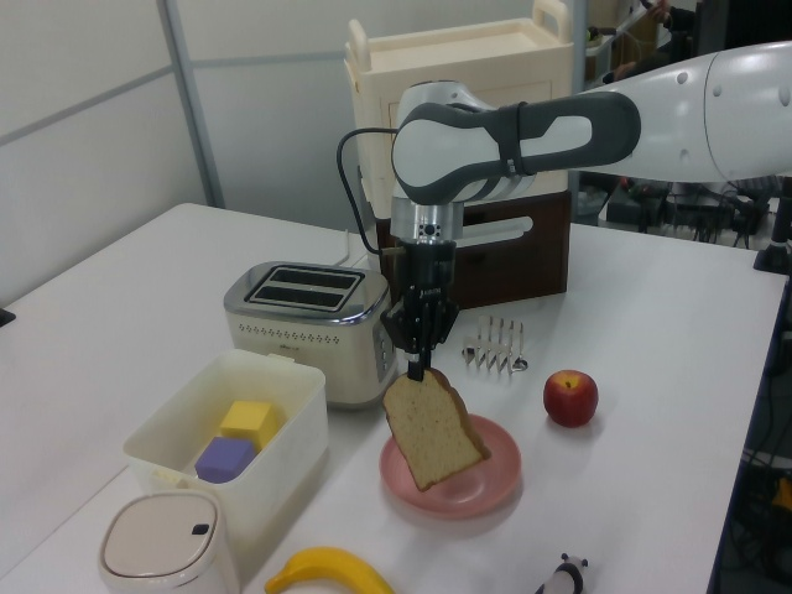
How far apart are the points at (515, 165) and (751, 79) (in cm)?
20.3
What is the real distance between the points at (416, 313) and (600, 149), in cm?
34.0
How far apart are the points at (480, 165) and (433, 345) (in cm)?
30.2
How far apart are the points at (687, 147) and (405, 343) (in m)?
0.404
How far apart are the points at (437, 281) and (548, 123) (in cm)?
28.0
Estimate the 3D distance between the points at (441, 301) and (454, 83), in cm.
25.9
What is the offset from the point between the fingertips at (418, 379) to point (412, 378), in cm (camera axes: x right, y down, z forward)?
-0.8, -0.3, -1.3
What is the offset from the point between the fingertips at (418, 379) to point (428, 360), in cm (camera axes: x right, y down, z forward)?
1.2, -2.4, -0.9
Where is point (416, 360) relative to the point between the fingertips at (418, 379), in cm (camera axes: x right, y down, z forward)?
-0.4, -2.5, -2.1
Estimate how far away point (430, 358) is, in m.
0.950
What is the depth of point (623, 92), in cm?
64.5
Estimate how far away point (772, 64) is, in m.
0.585
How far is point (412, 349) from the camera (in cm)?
91.8
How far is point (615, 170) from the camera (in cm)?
66.7
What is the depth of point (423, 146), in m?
0.737
